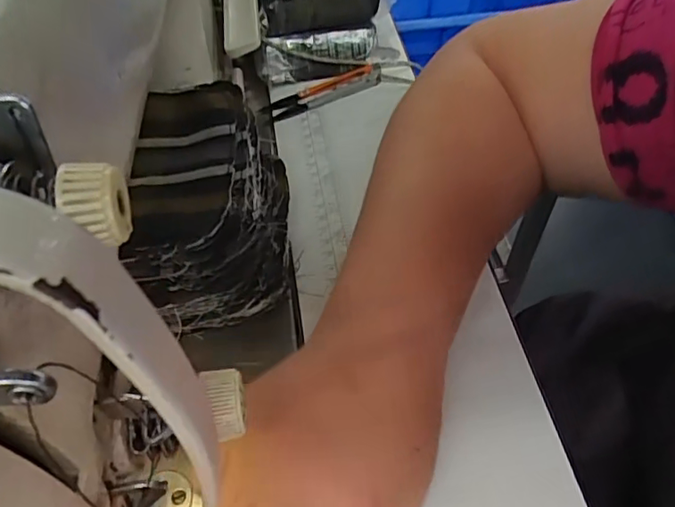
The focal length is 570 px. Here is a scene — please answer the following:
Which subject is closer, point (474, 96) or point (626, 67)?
point (626, 67)

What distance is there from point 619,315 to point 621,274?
0.08m

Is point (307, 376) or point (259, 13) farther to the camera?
point (259, 13)

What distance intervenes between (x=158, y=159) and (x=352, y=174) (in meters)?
0.14

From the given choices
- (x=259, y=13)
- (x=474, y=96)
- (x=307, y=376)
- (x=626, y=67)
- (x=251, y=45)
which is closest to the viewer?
(x=307, y=376)

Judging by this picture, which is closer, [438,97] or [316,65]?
[438,97]

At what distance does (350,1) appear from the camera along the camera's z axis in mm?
443

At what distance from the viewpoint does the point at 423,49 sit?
2.041 ft

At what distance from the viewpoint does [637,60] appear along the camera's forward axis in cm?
27.5

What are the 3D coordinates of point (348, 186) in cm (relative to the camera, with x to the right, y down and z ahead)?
(0.7, -4.6, 39.3)

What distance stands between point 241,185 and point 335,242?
0.09 m

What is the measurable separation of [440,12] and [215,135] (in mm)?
744

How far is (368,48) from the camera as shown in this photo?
46.1 cm

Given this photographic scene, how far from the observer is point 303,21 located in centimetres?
43.8

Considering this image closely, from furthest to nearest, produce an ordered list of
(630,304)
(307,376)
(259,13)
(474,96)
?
(630,304) > (259,13) > (474,96) > (307,376)

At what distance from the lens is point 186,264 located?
262 millimetres

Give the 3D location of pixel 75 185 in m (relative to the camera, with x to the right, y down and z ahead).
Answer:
(-0.043, -0.011, 0.094)

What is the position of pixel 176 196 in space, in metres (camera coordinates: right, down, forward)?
(-0.080, -0.028, 0.287)

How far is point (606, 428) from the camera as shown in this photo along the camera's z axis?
405 mm

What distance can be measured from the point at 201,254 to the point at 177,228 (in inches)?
0.76

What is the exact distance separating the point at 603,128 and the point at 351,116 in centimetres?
18.9

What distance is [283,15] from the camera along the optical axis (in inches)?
16.70

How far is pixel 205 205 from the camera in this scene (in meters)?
0.28
